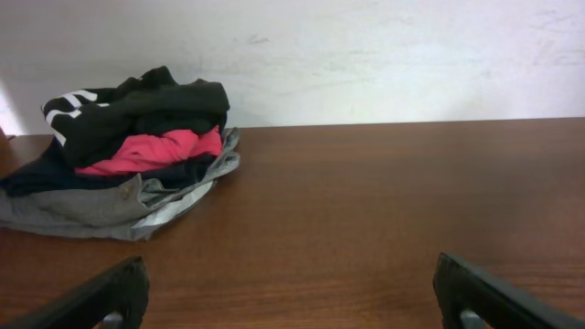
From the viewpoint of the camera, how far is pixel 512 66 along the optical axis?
57.5 centimetres

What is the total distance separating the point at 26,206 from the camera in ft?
1.17

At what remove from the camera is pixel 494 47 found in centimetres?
55.7

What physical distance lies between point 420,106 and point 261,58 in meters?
0.34

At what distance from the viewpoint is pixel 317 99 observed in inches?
23.54

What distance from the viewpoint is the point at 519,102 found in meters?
0.61

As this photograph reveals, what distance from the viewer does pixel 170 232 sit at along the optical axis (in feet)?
1.17

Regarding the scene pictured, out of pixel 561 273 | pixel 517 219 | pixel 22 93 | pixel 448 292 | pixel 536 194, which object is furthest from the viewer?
pixel 22 93

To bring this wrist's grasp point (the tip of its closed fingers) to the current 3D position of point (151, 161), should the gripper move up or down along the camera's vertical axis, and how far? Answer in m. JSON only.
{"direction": "up", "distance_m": 0.039}

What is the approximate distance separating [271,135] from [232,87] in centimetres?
12.2

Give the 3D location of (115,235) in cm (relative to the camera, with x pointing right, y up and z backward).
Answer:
(-20.1, -7.9, -33.3)

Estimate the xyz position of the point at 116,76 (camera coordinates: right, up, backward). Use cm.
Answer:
(-34.0, 17.1, -56.6)

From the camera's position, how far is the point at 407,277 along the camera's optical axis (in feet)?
0.96

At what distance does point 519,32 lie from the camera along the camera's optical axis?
1.787 feet

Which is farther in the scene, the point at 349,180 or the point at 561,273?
the point at 349,180

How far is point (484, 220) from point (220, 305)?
12.61 inches

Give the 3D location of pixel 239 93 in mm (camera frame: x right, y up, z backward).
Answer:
(-108, 142, -589)

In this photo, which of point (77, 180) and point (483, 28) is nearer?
point (77, 180)

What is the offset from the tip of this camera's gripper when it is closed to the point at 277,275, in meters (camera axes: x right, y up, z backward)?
(-0.015, -0.077, -0.203)

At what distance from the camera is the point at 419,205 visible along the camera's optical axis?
390mm

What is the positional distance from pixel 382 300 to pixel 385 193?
17.2cm

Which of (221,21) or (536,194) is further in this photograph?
(221,21)

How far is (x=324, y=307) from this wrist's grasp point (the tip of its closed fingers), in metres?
0.20

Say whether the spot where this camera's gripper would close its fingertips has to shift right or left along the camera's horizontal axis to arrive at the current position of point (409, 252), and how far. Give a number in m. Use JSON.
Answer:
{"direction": "right", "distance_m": 0.126}

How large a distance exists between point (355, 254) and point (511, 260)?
0.16 meters

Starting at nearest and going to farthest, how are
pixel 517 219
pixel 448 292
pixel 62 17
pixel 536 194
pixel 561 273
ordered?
1. pixel 448 292
2. pixel 561 273
3. pixel 517 219
4. pixel 536 194
5. pixel 62 17

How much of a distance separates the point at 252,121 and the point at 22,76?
0.45 meters
